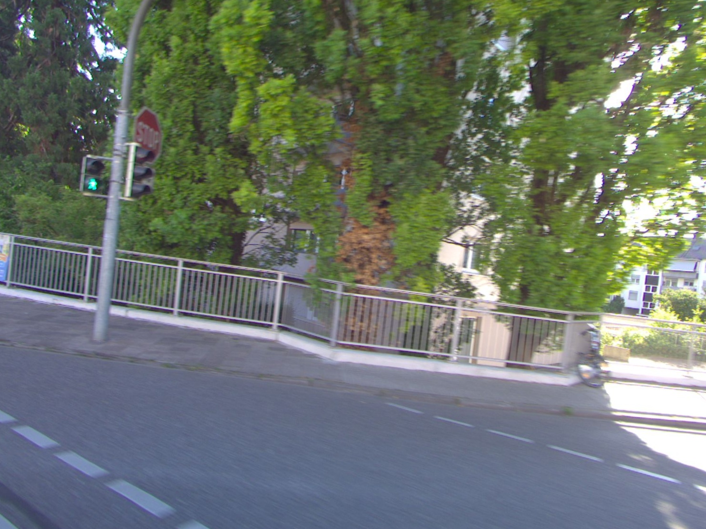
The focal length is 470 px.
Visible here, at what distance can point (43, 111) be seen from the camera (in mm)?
23113

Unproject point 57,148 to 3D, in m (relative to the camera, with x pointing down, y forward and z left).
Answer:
(-5.05, 22.52, 13.42)

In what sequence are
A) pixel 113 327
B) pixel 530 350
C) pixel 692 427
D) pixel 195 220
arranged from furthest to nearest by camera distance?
1. pixel 530 350
2. pixel 195 220
3. pixel 113 327
4. pixel 692 427

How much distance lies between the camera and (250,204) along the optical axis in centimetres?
898

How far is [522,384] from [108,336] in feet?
23.6

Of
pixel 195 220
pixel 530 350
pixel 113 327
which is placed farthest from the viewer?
pixel 530 350

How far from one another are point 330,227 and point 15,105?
66.4 ft

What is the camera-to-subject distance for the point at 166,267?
9.88m

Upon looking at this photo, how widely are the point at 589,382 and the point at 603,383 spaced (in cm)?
30

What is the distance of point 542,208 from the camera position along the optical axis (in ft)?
30.4

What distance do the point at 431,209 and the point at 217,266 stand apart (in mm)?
4426

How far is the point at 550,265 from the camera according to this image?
8.73 m

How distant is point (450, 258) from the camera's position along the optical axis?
16704mm

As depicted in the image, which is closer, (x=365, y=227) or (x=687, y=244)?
(x=365, y=227)

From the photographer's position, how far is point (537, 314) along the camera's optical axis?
341 inches

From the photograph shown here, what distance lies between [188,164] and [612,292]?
9451 mm

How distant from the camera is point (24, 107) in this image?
21.8 meters

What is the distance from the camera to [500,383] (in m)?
8.04

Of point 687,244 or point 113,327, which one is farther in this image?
point 687,244

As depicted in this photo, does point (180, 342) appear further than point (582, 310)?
No

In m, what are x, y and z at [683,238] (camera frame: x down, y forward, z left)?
(-0.55, 9.92, -7.29)

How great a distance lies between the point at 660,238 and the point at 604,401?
4.10m

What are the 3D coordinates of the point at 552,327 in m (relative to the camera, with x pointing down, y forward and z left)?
(1.12, 8.44, -3.69)
